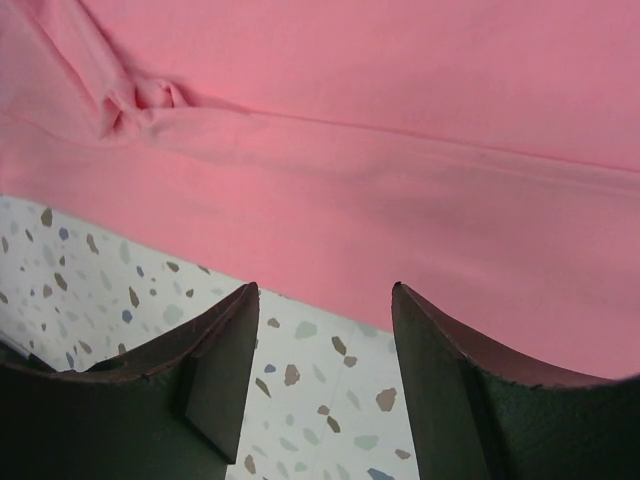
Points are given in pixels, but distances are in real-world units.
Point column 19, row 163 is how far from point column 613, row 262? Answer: About 46.2 cm
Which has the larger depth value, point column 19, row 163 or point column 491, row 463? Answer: Point column 19, row 163
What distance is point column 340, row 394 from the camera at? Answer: About 27.1 cm
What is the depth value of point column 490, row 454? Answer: About 6.4 cm
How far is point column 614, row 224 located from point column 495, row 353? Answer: About 13.3 cm
